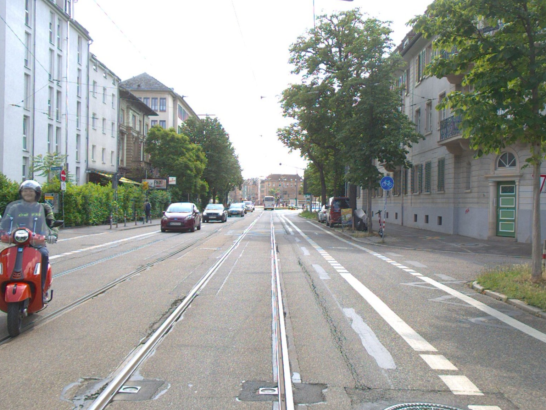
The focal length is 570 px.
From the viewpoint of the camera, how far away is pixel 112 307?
8408mm

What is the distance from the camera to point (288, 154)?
54.0m

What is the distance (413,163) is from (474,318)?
29556mm

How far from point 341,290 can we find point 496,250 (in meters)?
13.1

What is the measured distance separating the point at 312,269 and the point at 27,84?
33296mm

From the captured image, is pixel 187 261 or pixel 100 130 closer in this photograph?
pixel 187 261

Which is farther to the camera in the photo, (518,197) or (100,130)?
(100,130)

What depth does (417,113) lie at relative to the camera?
36.2 m

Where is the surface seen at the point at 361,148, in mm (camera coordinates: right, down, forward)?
(4411, -2678, 28595)

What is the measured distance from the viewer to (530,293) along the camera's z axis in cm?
961

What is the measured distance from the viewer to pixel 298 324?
7266 mm

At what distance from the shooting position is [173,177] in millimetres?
68158

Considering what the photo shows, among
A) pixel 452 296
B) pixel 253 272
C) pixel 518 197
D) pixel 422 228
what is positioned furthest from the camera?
pixel 422 228

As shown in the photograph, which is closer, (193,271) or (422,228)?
(193,271)

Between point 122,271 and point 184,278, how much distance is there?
1864mm

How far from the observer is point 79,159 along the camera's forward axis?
50.5 metres

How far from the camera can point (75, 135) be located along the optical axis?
1936 inches

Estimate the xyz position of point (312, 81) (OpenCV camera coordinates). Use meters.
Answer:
(2.63, -7.74, 37.77)

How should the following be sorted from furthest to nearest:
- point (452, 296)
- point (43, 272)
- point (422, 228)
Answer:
point (422, 228)
point (452, 296)
point (43, 272)

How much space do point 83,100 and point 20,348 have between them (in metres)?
48.3

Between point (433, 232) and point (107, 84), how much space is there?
131 ft

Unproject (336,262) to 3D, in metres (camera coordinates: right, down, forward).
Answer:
(1.67, 1.45, 15.09)

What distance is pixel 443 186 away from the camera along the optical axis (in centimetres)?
3021
